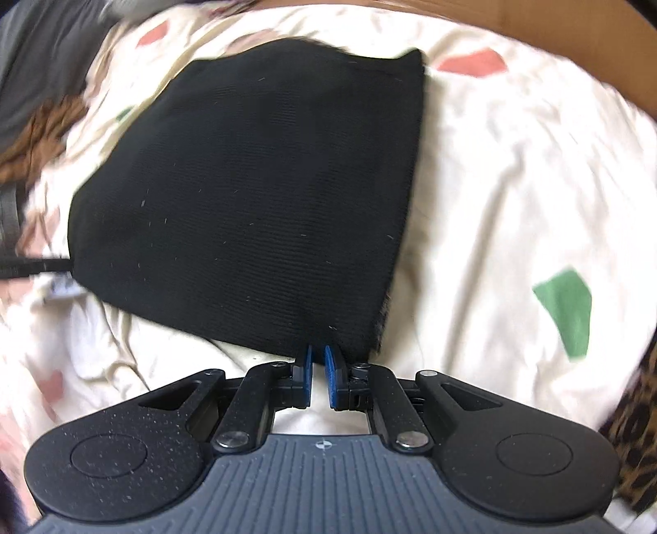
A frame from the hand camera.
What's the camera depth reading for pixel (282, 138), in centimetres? 19 centimetres
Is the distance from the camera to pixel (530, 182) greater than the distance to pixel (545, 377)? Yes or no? Yes
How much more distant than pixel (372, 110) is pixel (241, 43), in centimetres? 13 centimetres
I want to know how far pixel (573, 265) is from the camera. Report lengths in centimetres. 15 centimetres
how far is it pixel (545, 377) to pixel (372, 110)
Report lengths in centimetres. 21 centimetres
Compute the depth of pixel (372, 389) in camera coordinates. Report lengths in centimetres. 8 centimetres
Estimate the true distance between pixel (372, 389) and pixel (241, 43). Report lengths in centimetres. 45 centimetres
